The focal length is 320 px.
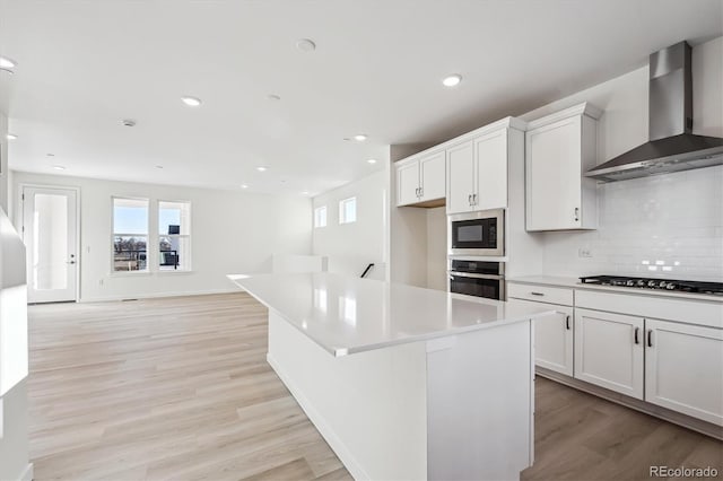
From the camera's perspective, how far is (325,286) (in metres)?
2.25

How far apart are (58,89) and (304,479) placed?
3550 mm

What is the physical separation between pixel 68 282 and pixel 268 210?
13.9 ft

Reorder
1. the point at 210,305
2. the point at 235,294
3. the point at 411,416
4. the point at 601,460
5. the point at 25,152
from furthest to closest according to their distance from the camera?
the point at 235,294
the point at 210,305
the point at 25,152
the point at 601,460
the point at 411,416

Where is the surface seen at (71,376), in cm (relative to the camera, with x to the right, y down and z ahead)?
(-263, 124, 288)

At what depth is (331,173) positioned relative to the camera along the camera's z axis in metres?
5.85

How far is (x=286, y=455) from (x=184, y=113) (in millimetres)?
3221

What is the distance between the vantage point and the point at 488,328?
3.92ft

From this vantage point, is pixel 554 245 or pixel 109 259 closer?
pixel 554 245

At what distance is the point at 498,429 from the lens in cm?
133

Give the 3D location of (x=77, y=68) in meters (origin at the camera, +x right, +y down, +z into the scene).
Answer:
(-2.13, -1.29, 2.37)

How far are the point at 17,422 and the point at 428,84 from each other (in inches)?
129

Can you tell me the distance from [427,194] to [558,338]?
1.95 m

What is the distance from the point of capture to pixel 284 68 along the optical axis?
2404 millimetres

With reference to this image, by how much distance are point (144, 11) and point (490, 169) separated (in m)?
2.81

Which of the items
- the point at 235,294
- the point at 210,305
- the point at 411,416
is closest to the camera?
the point at 411,416

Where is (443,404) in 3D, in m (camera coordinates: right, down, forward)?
(0.31, 0.61, 1.18)

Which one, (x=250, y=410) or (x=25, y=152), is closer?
(x=250, y=410)

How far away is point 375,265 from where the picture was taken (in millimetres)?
5727

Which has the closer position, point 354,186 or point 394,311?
point 394,311

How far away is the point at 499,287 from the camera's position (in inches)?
115

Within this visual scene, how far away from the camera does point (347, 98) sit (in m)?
2.91

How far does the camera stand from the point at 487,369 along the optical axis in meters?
1.30
